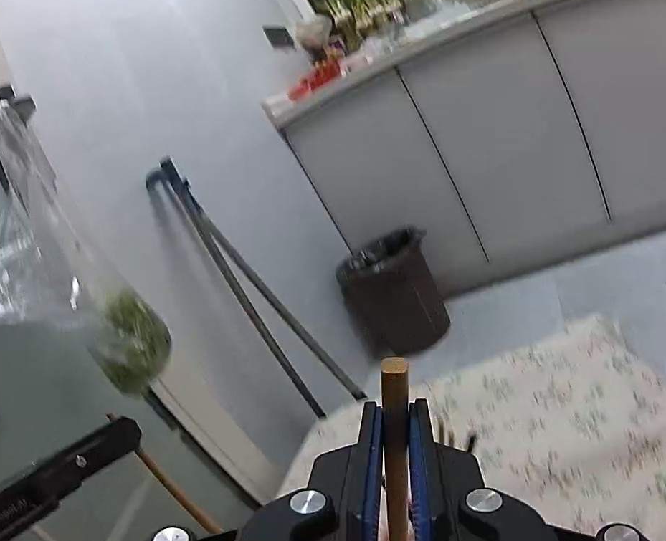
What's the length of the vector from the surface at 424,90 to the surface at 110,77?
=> 80.5 cm
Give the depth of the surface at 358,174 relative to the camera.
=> 132.2 cm
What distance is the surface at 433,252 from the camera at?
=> 137.1 cm
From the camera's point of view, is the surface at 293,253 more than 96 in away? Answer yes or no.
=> no
